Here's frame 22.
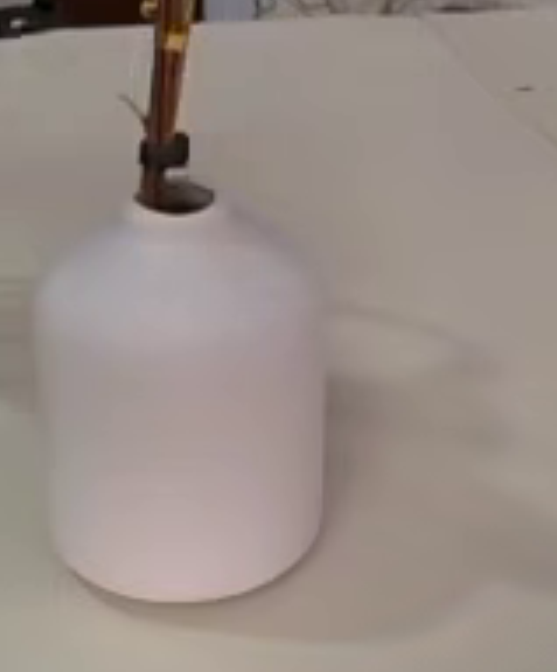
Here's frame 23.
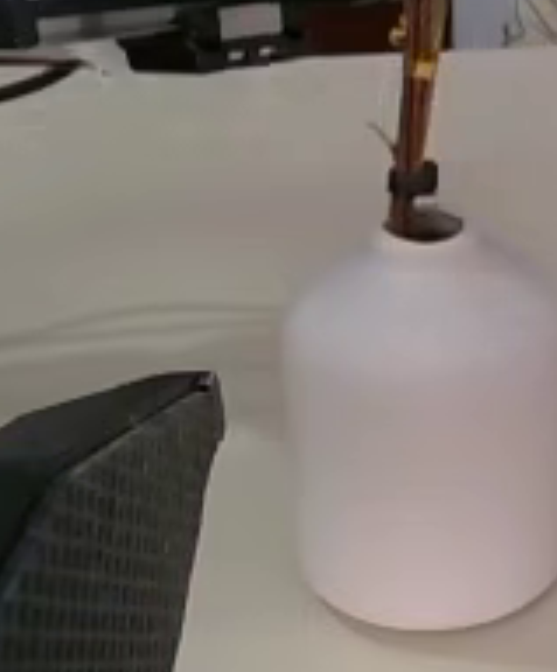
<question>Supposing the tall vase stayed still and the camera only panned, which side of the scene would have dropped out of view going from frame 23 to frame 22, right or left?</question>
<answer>Left.</answer>
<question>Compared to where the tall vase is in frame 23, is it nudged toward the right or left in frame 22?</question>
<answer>Left.</answer>
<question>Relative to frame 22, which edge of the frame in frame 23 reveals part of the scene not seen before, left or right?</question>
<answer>Left.</answer>
